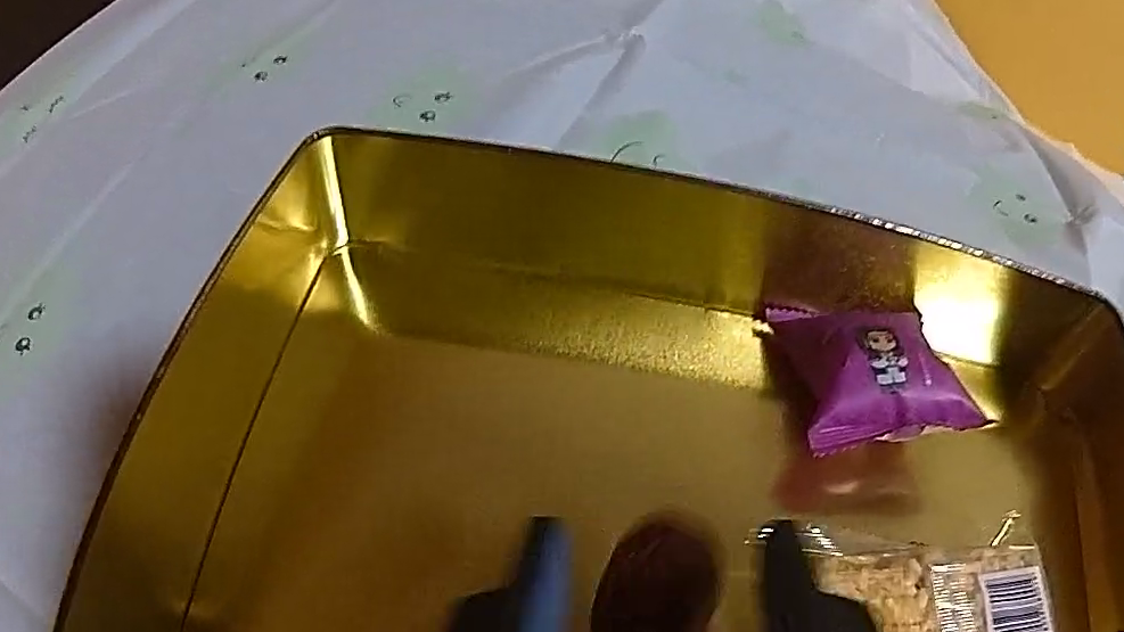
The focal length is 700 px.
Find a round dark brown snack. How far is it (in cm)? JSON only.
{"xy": [655, 607], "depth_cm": 12.2}
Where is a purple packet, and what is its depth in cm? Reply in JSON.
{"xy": [877, 385], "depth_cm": 19.0}
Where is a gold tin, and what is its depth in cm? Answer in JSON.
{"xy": [439, 220], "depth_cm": 21.1}
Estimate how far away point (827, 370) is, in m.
0.199
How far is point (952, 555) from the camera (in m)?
0.167
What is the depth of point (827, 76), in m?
0.348
